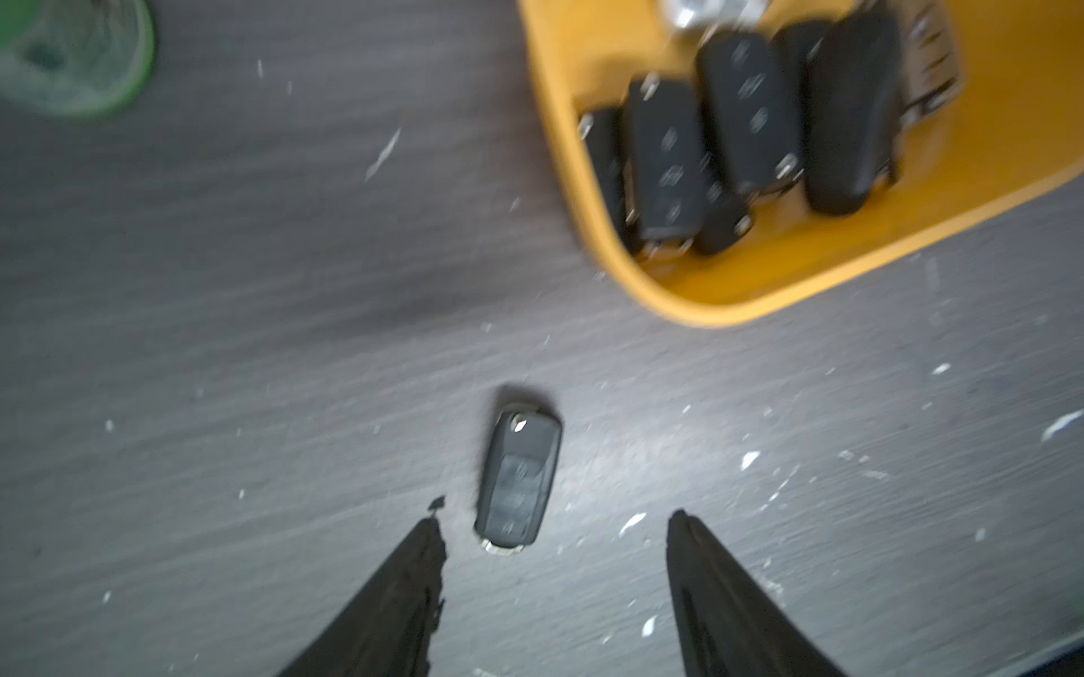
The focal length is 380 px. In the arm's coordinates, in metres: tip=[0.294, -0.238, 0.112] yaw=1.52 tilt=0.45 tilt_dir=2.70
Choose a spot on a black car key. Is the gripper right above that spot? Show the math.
Black car key: pixel (521, 461)
Spot straight below the gripper: (518, 435)
Gap right in the image ~ 0.002 m
Gap up in the image ~ -0.012 m
Image right, in the arm's axes = (cos(yaw), sin(yaw)) = (cos(1.52), sin(1.52)) = (0.051, 0.999)
Image up, in the arm's axes = (-sin(yaw), cos(yaw)) = (-0.999, 0.051)
Move = gap right * image right + gap up * image up = 0.002 * (0.051, 0.999) + (-0.012) * (-0.999, 0.051) = (0.012, 0.001) m
Target = tip + move = (0.294, -0.238) + (0.012, 0.001) = (0.306, -0.237) m
Length of the move = sqrt(0.012**2 + 0.001**2) = 0.012 m
Lined up (within 0.02 m)? 0.012 < 0.02, so yes
